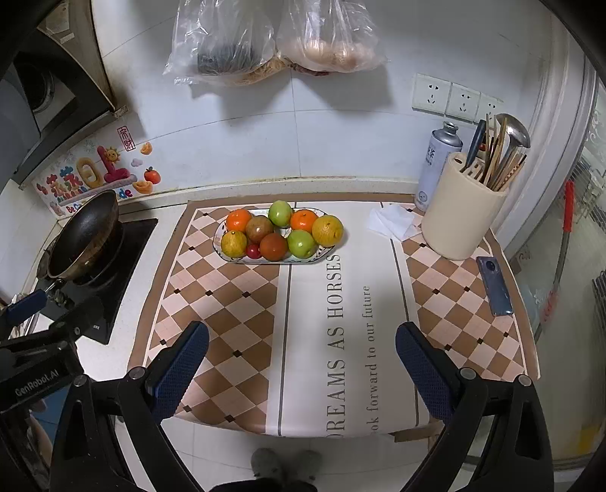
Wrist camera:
Question: Find the depth of the spot at pixel x=429, y=214.
Answer: 474 mm from the camera.

Question: what is distance of the spot at pixel x=169, y=200 to the camera
Answer: I'd say 646 mm.

Question: Compute the norm of the vector from the spot at pixel x=169, y=200 to the spot at pixel x=372, y=341.
Answer: Looks like 686 mm.

Question: What's the depth of the spot at pixel x=354, y=343 in this frame?
Answer: Approximately 382 mm.

